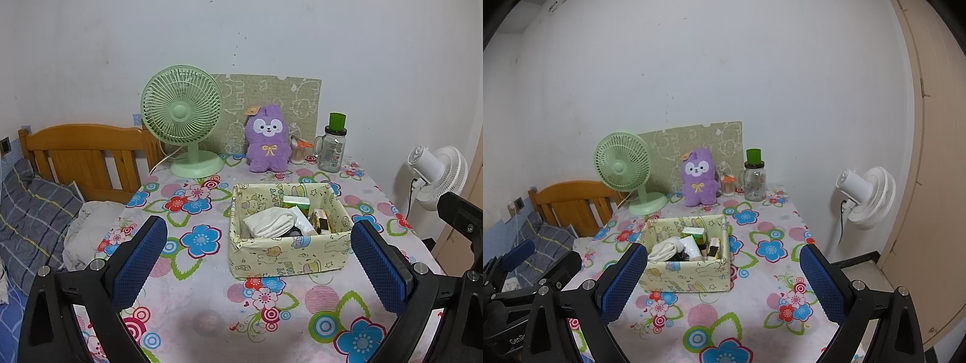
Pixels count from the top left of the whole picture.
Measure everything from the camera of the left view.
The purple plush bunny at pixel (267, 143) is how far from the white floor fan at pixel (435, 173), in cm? 69.2 cm.
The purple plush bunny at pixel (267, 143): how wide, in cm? 13.4 cm.
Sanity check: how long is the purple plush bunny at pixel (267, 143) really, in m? 0.224 m.
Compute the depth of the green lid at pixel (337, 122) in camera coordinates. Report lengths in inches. 25.6 in.
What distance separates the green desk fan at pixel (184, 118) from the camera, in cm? 52.8 cm.
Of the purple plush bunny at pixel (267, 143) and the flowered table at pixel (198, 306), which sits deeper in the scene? The purple plush bunny.
